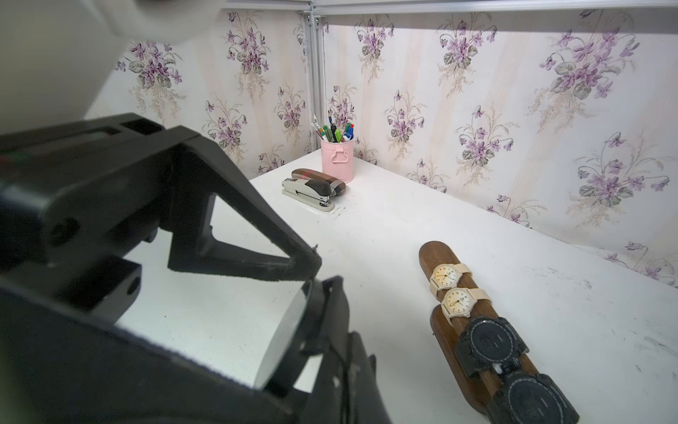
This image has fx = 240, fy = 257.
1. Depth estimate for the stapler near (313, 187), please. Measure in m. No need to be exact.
0.57
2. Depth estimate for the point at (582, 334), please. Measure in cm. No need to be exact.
35
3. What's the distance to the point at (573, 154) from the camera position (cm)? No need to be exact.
47
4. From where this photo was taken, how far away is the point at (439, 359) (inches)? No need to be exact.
13
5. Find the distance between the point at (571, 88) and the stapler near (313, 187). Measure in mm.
528
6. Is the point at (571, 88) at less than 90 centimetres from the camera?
Yes
